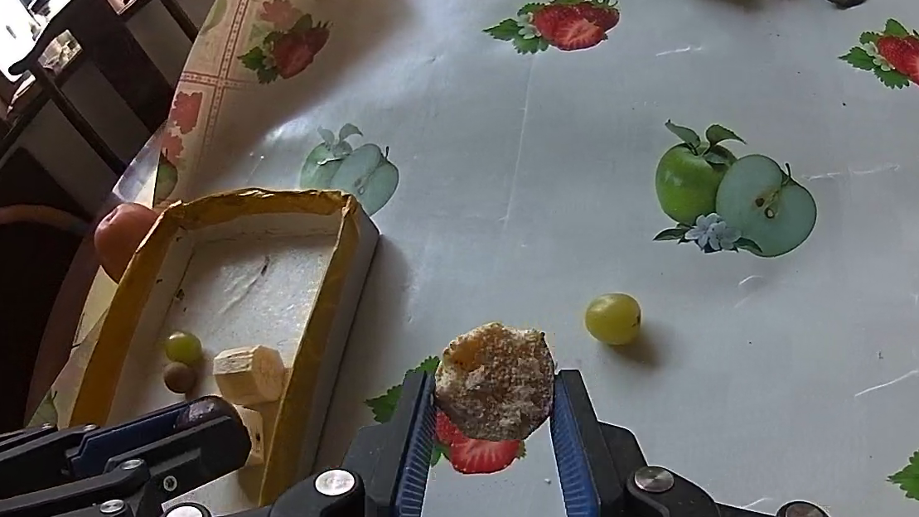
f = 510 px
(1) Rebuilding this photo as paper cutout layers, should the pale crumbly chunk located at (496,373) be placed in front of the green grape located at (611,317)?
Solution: yes
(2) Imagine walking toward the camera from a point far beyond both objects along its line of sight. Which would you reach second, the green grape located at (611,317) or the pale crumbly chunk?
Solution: the pale crumbly chunk
